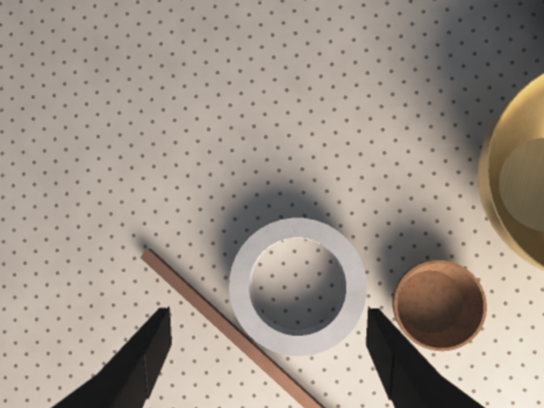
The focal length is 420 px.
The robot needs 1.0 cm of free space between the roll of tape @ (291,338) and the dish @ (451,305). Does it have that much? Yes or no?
yes
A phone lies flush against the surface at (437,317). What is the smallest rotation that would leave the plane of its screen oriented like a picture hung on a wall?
90 deg
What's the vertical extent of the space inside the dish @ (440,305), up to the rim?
2.2 cm
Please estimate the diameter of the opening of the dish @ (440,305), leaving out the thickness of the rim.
6.4 cm
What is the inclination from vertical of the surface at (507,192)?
89 deg
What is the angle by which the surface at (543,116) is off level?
46 deg
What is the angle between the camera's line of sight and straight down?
6 deg
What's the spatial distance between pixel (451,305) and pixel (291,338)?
13.3 cm
